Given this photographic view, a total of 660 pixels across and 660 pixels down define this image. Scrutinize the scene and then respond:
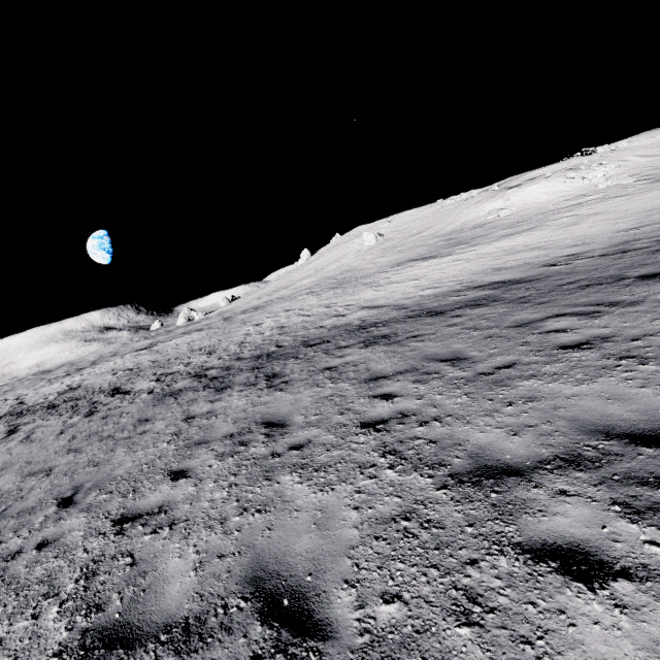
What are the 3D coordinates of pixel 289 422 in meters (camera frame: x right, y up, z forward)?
(-0.84, -1.90, 6.79)

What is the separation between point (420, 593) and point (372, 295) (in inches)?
776

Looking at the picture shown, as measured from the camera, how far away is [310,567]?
10.6 feet

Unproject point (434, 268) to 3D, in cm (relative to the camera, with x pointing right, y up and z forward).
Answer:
(752, 441, 2370)

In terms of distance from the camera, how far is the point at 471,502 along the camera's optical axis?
3408mm

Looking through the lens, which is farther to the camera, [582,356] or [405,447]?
[582,356]

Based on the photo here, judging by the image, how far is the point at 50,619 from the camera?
3.60 m

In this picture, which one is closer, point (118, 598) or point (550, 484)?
point (550, 484)

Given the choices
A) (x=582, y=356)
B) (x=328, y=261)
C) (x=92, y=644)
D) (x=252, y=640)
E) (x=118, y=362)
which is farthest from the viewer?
(x=328, y=261)

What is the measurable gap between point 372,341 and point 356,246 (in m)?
48.9

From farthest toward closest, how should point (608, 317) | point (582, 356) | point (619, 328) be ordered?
point (608, 317) → point (619, 328) → point (582, 356)

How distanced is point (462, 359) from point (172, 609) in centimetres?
636

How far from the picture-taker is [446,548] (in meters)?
3.00

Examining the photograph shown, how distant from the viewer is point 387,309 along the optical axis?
1616 cm

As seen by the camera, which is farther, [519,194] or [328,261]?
[328,261]

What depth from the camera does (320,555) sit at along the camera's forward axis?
334 centimetres

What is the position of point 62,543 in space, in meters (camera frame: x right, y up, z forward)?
(-4.02, -3.22, 4.96)

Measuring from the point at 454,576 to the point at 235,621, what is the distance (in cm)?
195

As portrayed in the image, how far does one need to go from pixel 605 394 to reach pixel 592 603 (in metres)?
3.13

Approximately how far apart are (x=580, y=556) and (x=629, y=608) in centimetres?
41

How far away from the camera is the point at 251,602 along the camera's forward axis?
120 inches

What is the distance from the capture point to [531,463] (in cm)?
368

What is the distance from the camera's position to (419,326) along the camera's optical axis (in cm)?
1133
